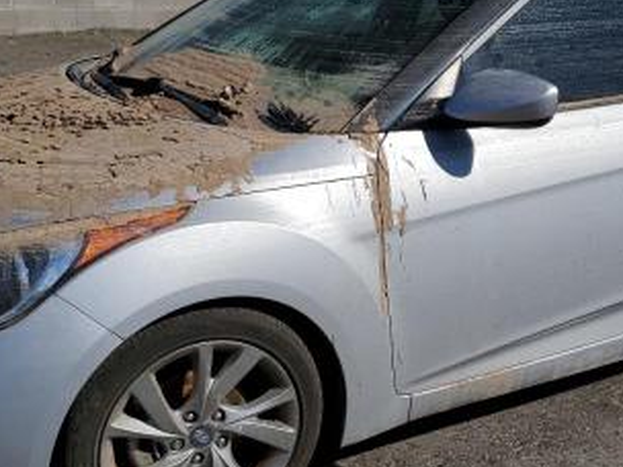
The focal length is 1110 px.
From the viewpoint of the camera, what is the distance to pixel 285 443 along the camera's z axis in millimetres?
2979

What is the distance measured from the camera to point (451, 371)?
3295mm

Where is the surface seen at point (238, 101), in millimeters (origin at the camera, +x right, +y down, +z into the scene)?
(-220, -401, 3373)

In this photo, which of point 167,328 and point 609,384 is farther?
point 609,384

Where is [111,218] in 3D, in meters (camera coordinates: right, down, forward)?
(-0.48, -0.04, 2.69)

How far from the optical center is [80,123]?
3.28m

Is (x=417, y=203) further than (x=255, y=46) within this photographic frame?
No

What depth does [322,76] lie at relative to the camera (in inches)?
134

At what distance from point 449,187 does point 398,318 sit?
40 cm

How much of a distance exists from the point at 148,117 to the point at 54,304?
0.91 meters

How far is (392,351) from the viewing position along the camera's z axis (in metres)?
3.12

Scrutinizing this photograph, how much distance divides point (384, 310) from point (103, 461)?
0.86m

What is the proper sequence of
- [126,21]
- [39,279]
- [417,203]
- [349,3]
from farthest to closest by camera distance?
[126,21], [349,3], [417,203], [39,279]

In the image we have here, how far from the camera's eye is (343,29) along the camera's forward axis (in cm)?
356

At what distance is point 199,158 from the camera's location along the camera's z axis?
2.95 m

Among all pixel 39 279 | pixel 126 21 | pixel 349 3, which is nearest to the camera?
pixel 39 279

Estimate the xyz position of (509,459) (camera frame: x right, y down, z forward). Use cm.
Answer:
(63, 72, 348)

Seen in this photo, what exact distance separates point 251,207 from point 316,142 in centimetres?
34

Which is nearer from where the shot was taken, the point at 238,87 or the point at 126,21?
the point at 238,87

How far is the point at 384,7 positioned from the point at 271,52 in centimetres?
39

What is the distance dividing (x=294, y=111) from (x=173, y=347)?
0.88m

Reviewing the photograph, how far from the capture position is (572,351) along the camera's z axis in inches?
140

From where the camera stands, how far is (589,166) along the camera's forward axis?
11.2ft
